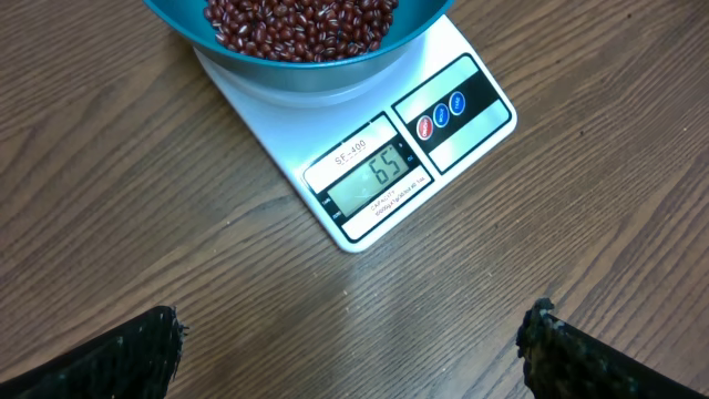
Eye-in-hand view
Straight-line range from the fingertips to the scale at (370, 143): 5.8 in.
